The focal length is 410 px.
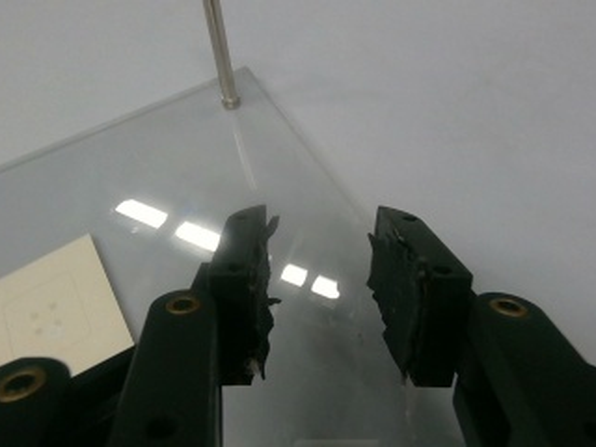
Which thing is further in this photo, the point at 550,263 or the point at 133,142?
the point at 133,142

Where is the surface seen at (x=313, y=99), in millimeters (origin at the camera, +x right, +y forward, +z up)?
(7, 184, 56)

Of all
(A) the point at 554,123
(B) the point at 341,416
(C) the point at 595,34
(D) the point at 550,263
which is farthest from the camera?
(C) the point at 595,34

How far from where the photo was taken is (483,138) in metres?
0.167

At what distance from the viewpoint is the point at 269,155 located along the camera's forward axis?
0.545 feet

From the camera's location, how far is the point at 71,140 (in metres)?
0.175

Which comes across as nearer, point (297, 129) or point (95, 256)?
point (95, 256)

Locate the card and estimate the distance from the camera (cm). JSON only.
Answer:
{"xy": [8, 315], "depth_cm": 13.2}

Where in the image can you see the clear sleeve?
(166,187)

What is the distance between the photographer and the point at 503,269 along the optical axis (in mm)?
136

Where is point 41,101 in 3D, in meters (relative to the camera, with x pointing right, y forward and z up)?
(-0.125, 0.191, 0.060)

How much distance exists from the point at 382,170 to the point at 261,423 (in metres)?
0.100

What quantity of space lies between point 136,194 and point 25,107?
0.087 m

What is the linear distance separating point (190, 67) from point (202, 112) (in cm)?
3.4

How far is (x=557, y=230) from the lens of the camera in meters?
0.143

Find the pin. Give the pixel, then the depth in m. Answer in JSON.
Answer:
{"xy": [218, 47], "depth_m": 0.156}

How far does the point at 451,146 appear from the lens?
16.6 centimetres

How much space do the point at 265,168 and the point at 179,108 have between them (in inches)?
2.19

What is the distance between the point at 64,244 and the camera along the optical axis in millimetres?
146

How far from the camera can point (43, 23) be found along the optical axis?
228 mm
